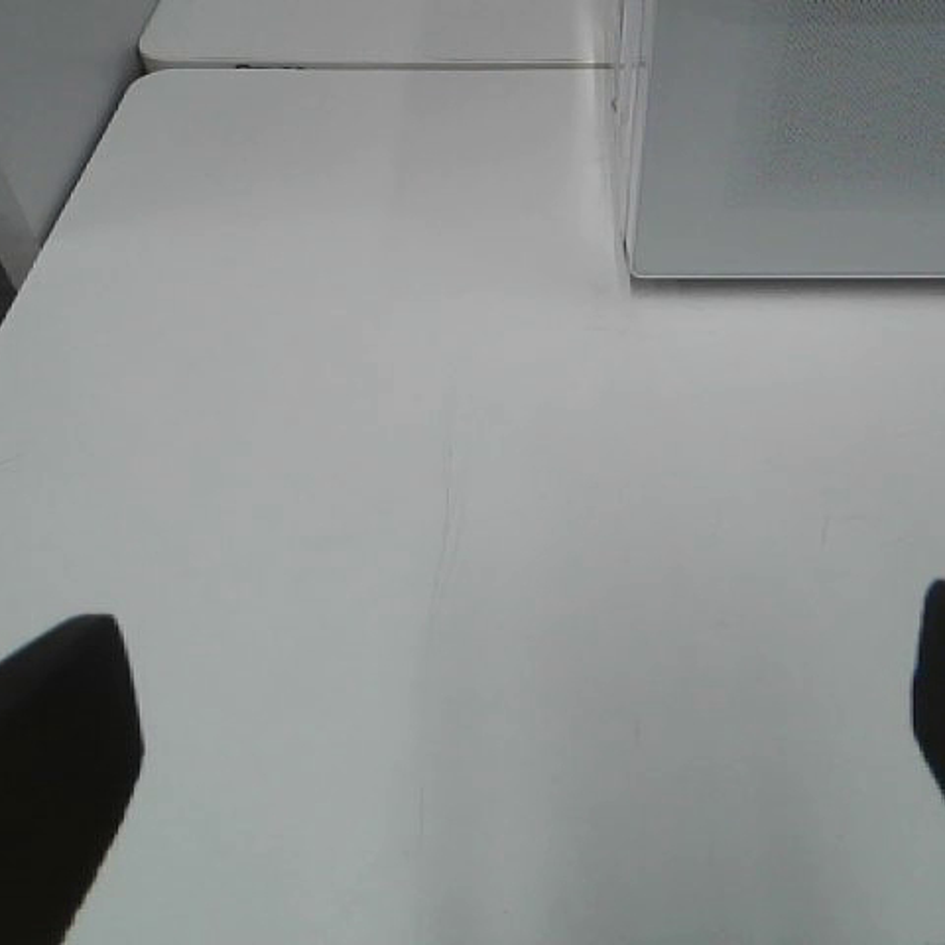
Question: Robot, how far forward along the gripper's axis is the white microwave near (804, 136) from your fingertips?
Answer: 39.2 cm from the fingertips.

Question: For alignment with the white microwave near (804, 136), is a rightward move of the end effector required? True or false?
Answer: true

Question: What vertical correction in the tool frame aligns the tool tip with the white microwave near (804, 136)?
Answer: That's 3.7 cm up, gripper frame.

